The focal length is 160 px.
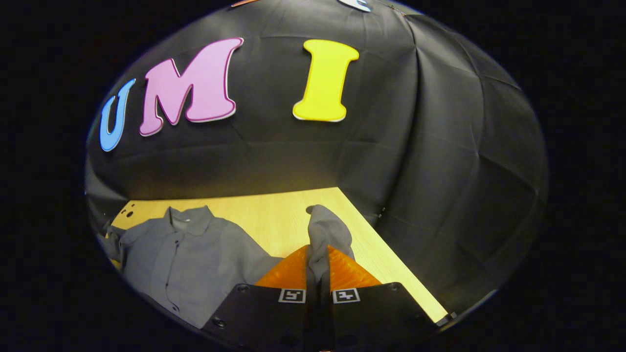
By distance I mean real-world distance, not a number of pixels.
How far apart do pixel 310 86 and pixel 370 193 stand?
0.506 m

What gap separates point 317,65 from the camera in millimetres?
318

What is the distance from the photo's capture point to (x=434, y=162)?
41.7cm

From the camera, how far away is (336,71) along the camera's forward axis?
340mm

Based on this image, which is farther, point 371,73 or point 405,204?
point 405,204

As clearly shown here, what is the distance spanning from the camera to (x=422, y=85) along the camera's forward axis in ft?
1.232

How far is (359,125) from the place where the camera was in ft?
1.571

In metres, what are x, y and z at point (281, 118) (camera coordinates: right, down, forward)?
(-0.090, -0.192, 0.398)

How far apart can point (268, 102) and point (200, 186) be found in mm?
401

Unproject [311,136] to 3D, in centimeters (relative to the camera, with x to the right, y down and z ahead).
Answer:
(-0.8, -15.1, 46.1)

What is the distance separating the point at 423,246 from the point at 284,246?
51.7 centimetres

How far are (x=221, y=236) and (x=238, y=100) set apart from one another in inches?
15.73

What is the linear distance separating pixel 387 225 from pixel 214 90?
2.664 ft

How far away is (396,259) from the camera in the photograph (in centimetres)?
27.9

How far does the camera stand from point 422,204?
18.15 inches

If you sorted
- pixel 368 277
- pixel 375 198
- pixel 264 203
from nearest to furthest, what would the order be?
pixel 368 277, pixel 264 203, pixel 375 198

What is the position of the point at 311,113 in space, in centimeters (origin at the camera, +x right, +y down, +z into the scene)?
(-0.8, -21.5, 40.9)

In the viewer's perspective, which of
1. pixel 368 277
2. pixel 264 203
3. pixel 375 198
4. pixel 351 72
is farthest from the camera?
pixel 375 198

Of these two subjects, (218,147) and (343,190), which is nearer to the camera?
(218,147)

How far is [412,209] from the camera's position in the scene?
1.628ft

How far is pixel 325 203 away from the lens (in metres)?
0.521

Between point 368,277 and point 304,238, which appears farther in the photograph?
point 304,238

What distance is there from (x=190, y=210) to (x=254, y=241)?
28.7 centimetres
